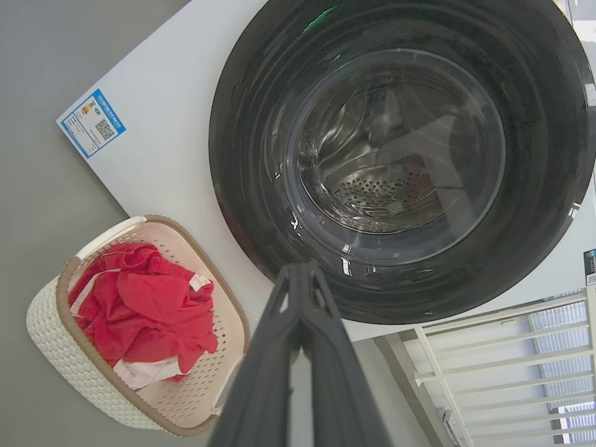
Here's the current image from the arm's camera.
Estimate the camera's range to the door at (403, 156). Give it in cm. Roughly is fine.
Approximately 40 cm.
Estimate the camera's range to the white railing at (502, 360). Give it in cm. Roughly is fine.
Approximately 130 cm.
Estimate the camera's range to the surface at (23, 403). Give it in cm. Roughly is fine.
Approximately 34 cm.
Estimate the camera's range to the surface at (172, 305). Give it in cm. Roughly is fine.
Approximately 37 cm.
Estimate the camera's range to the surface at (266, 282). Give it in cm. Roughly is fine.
Approximately 52 cm.
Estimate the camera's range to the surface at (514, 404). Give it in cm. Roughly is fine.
Approximately 134 cm.
